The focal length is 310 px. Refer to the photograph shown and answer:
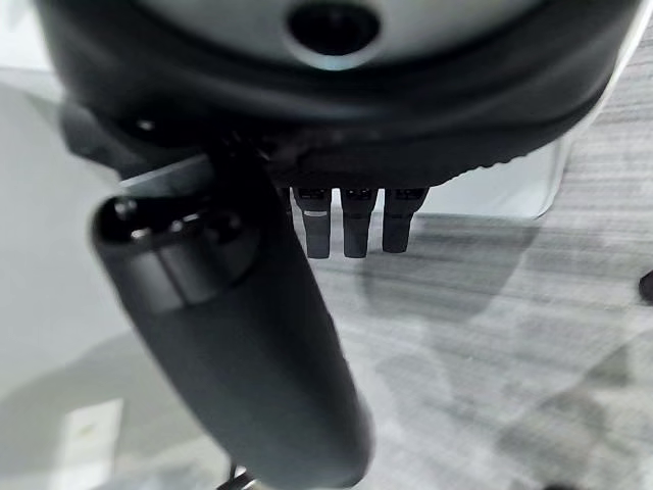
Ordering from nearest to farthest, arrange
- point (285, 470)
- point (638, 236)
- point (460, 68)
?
point (460, 68)
point (285, 470)
point (638, 236)

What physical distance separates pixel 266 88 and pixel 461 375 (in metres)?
0.711

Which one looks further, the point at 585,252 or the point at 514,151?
the point at 585,252

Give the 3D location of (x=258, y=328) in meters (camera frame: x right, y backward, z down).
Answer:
(-0.013, -0.059, 0.014)

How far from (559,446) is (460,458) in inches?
7.21

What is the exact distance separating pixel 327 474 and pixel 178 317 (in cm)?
5.6

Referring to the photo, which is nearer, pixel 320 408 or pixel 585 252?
pixel 320 408

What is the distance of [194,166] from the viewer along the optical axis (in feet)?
0.184

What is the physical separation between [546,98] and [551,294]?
2.004ft

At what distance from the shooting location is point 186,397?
0.064 metres

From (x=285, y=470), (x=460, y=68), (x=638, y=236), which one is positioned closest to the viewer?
(x=460, y=68)

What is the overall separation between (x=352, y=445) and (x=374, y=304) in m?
0.717

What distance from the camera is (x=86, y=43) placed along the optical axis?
0.046 metres

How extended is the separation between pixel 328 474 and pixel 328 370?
0.028 metres

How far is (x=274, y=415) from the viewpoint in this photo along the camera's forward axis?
0.067 meters

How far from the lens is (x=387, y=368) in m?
0.747

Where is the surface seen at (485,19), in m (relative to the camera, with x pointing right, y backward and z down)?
(0.026, -0.051, -0.039)

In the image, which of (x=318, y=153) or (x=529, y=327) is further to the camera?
(x=529, y=327)

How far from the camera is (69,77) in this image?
51 millimetres

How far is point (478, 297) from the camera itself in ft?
2.072

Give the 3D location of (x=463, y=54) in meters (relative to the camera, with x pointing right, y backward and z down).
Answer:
(0.024, -0.055, -0.035)

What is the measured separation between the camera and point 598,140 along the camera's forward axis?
0.533 m

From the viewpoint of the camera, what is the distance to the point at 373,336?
77.6 cm
